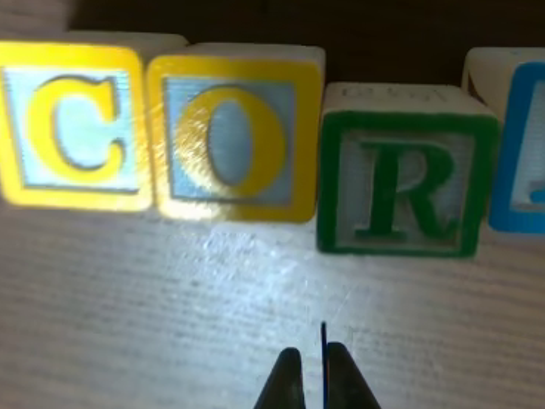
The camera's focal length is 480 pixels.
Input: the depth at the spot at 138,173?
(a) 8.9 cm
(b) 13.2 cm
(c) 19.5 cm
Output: (a) 8.9 cm
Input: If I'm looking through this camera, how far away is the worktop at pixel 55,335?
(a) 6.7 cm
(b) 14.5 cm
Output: (b) 14.5 cm
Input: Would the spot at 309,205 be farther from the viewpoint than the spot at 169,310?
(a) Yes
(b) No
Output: (b) No
